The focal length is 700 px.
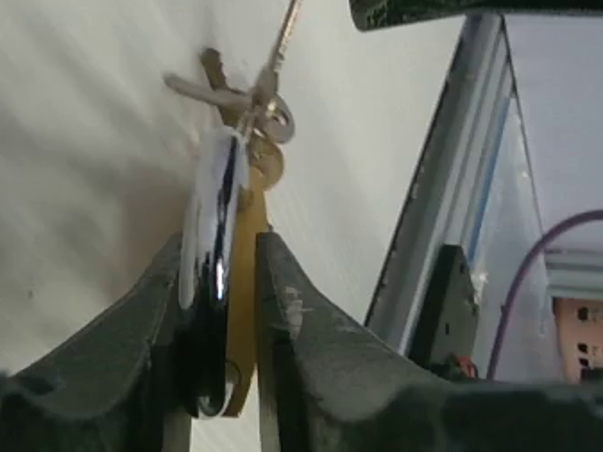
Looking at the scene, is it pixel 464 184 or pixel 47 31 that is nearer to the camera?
pixel 47 31

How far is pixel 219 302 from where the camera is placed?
0.101 m

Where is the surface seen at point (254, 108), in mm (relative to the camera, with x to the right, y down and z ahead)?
(-14, -35, 202)

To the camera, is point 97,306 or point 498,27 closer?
point 97,306

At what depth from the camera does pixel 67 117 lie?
0.145 metres

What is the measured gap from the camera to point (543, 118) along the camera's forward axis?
1.934ft

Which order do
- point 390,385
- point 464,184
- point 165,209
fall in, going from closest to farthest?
point 390,385 < point 165,209 < point 464,184

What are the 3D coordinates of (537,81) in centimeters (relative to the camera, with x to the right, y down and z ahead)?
(18.6, -11.6, 56.1)

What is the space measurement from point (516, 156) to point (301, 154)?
369 millimetres

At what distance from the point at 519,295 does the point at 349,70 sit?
0.372m

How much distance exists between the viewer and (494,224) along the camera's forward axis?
0.506 m

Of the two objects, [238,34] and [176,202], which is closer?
[176,202]

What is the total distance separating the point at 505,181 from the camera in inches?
21.03

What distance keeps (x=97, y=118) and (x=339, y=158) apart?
0.439ft

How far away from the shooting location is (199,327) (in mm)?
100

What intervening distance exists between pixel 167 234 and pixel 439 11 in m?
0.086

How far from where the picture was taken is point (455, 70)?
0.473 meters

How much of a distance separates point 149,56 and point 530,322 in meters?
0.544

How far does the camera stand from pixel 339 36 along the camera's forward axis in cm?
26.7

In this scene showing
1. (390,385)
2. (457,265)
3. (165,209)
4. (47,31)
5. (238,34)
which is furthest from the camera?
(457,265)

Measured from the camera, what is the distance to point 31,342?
0.141 meters

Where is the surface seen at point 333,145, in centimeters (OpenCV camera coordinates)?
(1.2, -3.1, 26.7)

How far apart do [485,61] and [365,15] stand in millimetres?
349
